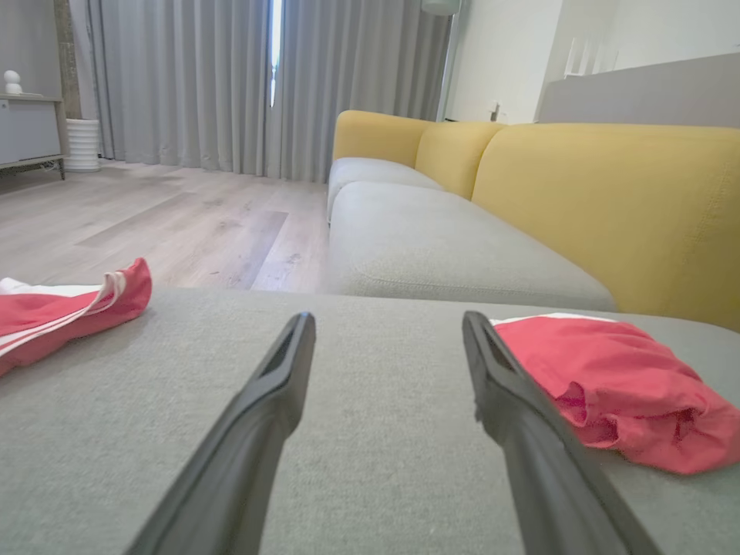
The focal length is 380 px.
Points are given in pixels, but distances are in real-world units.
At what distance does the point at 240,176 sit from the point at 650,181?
10.541ft

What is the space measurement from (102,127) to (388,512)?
4163mm

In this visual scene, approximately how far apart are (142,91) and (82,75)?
43.9 centimetres

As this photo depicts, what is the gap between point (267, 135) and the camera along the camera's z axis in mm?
3515

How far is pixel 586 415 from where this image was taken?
238mm

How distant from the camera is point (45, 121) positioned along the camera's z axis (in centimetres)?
227.1

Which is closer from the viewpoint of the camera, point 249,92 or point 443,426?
point 443,426

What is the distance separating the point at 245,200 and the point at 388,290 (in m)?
2.163

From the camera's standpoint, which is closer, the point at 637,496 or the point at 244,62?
the point at 637,496

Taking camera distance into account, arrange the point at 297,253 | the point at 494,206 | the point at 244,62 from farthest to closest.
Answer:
the point at 244,62 → the point at 297,253 → the point at 494,206

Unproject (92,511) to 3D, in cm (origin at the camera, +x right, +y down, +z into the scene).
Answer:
(-14.0, 11.9, 18.5)

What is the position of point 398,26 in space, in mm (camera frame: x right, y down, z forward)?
(254, -2181, 3318)

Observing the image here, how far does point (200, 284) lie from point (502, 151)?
3.995 feet

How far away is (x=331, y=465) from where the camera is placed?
0.731 feet

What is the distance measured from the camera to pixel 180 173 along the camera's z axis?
10.489 feet

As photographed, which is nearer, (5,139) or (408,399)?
(408,399)

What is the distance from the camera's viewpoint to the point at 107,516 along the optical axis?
183 mm

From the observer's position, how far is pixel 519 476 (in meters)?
0.066

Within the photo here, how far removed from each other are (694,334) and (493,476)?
45.7 cm

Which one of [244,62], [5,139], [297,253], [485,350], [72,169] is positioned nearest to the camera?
[485,350]

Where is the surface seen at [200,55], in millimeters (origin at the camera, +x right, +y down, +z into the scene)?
(-1421, -1859, 3244)

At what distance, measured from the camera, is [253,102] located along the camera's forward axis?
3414 mm

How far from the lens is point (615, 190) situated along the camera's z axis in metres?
0.832
